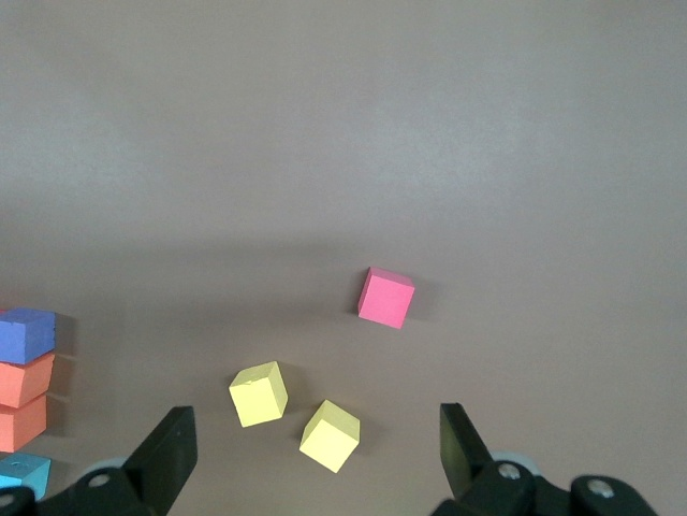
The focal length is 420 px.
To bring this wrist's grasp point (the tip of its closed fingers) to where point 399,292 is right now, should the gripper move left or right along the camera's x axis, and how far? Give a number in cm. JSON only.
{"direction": "right", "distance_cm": 8.1}

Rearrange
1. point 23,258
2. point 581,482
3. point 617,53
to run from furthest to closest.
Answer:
point 23,258, point 617,53, point 581,482

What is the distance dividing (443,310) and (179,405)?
432mm

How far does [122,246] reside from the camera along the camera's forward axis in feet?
1.994

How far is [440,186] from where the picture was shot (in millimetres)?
576

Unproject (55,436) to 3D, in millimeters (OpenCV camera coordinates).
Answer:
(-468, 285, 662)

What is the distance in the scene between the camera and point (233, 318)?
0.618 m

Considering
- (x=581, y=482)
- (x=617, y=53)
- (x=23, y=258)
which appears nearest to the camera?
(x=581, y=482)

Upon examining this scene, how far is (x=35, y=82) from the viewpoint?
57.6cm

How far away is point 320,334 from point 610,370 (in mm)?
431

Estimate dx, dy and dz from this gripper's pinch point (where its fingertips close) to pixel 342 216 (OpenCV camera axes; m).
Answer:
(0.006, -0.120, 0.424)

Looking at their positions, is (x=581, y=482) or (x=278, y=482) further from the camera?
(x=278, y=482)

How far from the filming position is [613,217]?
57.3 cm

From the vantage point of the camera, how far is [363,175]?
22.76 inches

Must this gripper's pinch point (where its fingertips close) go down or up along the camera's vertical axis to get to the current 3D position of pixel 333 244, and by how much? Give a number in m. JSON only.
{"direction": "up", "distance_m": 0.081}

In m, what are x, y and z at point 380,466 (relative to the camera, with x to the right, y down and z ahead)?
(0.054, 0.323, 0.647)

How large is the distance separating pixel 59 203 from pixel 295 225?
0.349 metres

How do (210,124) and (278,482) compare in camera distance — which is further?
(278,482)

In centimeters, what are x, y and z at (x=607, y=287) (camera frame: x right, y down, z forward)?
(37.3, 4.0, 58.8)

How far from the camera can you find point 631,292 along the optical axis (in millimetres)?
588

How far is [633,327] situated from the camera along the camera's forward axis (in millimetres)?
596

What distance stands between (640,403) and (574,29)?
1.769 ft

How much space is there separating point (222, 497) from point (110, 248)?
431 millimetres

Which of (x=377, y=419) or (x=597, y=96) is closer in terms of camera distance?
(x=597, y=96)

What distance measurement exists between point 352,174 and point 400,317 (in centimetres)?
20.6

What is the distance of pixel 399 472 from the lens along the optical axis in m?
0.647

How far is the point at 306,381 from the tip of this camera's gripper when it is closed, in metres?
0.484
